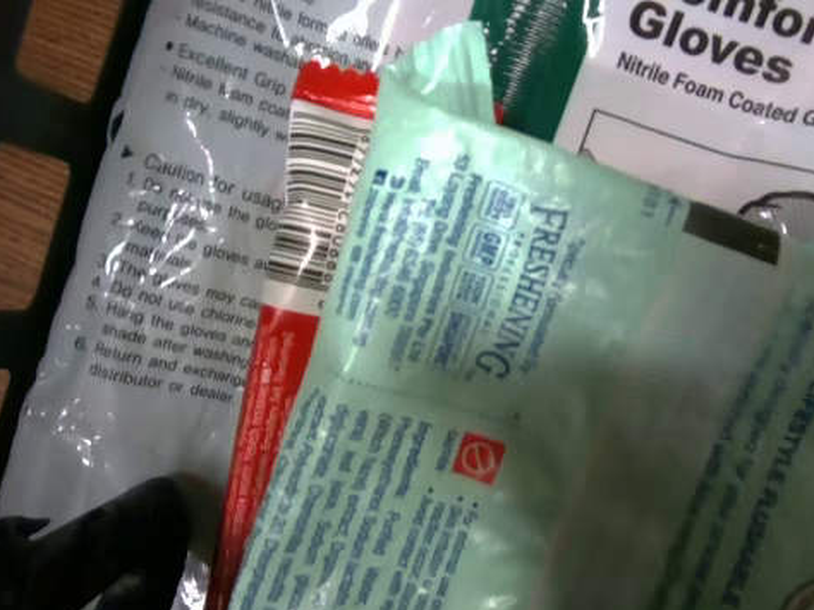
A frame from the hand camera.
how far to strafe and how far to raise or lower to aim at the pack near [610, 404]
Right by 1.6 centimeters; up by 3.5 centimeters

